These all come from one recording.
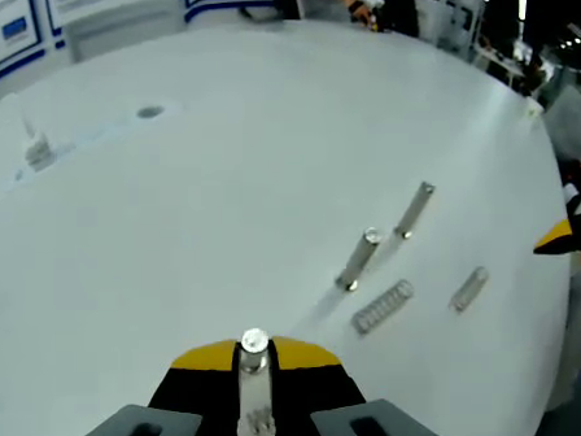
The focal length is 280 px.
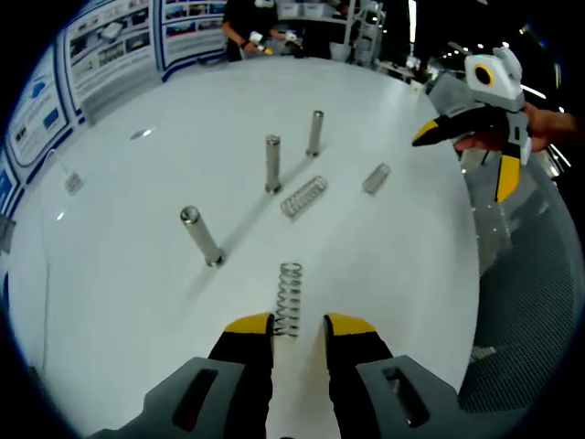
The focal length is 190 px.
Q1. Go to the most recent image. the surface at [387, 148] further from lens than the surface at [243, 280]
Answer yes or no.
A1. yes

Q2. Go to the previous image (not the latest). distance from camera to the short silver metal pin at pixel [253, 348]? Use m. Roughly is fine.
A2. 0.10

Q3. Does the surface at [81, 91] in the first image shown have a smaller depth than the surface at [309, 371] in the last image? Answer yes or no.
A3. no

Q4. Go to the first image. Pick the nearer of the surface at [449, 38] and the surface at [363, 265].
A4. surface at [363, 265]

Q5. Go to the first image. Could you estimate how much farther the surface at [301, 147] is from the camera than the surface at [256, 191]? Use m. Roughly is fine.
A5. 0.05

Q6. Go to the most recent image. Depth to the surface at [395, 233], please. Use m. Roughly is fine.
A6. 0.17

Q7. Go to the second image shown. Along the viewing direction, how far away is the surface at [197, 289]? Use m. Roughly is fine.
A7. 0.13

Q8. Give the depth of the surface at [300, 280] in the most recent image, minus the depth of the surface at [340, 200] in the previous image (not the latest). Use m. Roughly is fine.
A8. -0.12

